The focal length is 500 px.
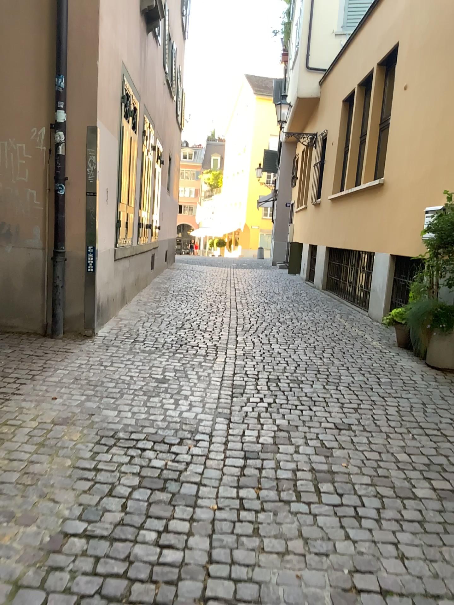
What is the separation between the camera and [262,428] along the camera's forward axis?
125 inches

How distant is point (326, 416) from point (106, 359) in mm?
1955

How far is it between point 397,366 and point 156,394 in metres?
2.43

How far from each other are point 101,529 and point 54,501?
0.30m

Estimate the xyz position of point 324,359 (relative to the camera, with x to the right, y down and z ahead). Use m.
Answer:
(0.94, 0.61, 4.84)

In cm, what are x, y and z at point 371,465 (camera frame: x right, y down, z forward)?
(78, 92, 272)

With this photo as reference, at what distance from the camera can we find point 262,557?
6.25 feet

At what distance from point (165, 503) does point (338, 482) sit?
2.87ft

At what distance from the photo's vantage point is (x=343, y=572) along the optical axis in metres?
1.84

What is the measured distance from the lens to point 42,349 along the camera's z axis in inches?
176

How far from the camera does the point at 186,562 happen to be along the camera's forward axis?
1864mm

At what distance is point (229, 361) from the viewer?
4.59 metres

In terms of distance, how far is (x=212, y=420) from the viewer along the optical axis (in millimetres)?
3236

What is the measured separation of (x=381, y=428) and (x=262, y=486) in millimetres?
1164

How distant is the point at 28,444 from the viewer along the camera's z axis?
8.83 feet

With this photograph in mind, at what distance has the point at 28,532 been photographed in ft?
6.42

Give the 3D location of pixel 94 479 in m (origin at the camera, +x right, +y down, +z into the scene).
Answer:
(-0.62, 0.87, 2.39)
